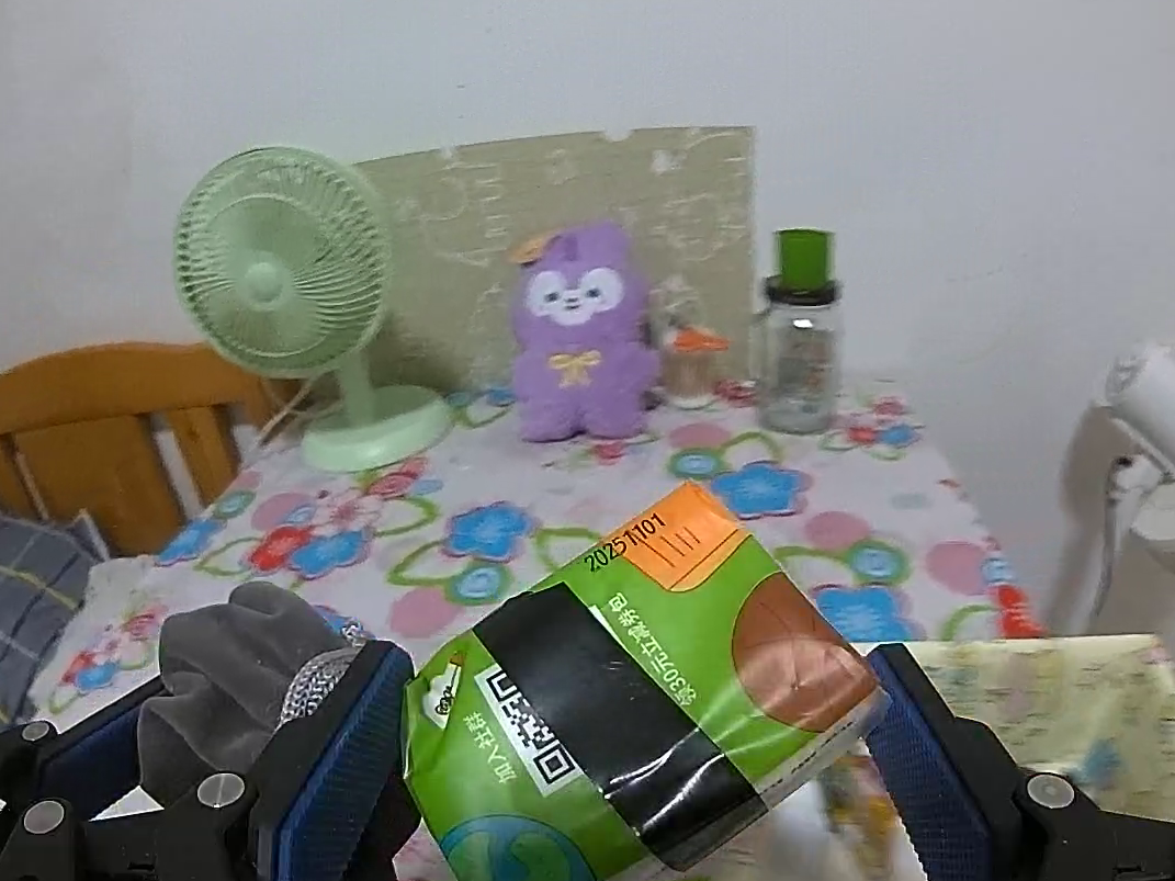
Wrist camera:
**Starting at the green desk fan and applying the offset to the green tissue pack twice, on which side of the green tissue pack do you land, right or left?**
right

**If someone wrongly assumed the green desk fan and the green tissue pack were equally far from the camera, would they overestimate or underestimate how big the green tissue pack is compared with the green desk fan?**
overestimate

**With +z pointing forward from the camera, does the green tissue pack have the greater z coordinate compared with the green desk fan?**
no

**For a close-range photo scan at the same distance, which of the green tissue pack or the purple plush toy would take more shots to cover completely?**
the purple plush toy

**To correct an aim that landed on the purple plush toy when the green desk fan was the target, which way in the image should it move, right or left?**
left

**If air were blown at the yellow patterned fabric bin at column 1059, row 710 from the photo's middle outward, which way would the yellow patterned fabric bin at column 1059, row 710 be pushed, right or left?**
right

